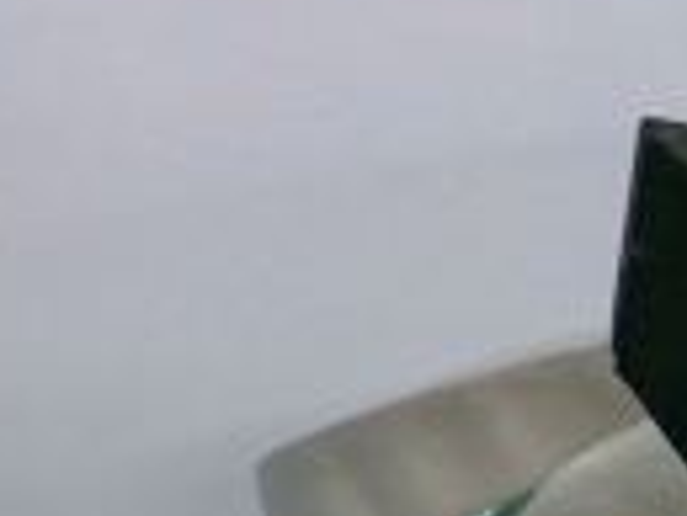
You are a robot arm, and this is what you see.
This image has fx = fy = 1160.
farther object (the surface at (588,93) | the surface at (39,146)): surface at (588,93)
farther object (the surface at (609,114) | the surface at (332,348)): surface at (609,114)
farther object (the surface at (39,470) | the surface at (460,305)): surface at (460,305)
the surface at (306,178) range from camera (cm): 39.0
